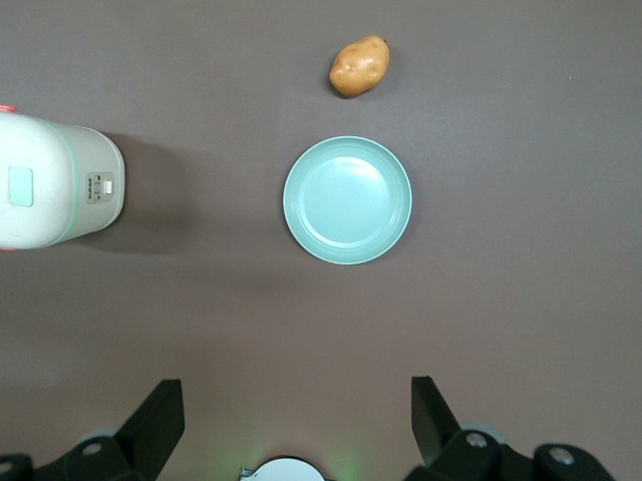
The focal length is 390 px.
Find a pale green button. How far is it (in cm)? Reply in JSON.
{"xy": [21, 175], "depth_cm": 43.8}
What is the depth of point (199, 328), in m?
0.660
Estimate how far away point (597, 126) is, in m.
0.593
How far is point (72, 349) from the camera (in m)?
0.670
